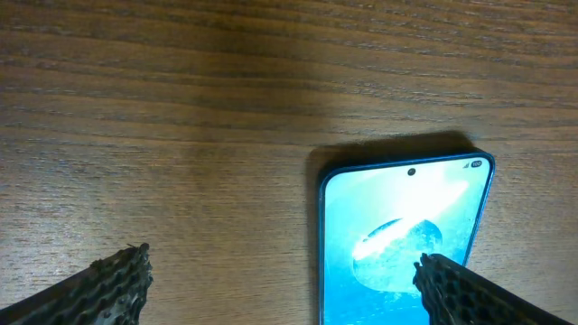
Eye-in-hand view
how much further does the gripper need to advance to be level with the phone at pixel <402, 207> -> 0.033 m or so.
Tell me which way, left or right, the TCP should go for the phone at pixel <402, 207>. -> I'm going with right.
